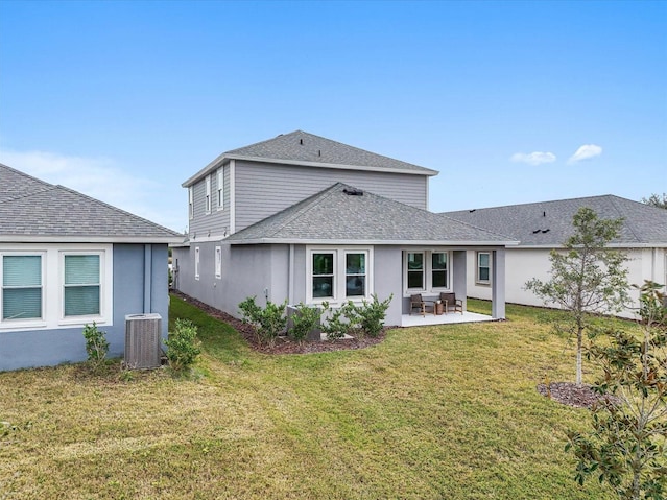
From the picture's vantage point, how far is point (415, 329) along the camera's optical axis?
481 inches

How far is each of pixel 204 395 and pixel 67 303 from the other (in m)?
3.62

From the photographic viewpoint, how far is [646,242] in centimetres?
1457

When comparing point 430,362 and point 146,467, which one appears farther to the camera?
point 430,362

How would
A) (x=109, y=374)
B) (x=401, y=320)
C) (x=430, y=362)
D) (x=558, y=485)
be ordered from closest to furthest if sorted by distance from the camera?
(x=558, y=485)
(x=109, y=374)
(x=430, y=362)
(x=401, y=320)

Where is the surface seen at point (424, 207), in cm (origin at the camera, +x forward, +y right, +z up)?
(1755, 398, 188)

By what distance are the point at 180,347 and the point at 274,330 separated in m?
2.95

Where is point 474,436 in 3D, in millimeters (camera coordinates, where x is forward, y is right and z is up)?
(5390, 1899, -2520)

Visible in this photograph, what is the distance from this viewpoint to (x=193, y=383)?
718 cm

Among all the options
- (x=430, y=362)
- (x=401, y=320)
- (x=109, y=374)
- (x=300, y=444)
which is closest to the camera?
(x=300, y=444)

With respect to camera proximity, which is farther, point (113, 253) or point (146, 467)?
point (113, 253)

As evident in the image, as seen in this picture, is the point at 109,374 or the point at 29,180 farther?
the point at 29,180

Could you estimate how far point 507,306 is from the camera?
18326mm

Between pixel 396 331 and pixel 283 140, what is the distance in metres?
9.94

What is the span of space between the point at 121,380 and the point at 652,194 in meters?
54.4

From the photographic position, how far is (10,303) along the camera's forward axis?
754 centimetres

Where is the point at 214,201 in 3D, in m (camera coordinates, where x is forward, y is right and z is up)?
(16.77, -5.01, 2.02)

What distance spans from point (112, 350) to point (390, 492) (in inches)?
258

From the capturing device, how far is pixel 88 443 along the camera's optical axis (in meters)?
4.93

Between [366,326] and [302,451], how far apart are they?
6253 millimetres

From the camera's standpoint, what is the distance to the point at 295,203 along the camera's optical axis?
15.4 metres

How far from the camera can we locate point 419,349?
9.95 m

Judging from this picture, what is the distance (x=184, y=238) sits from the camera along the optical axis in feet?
26.3
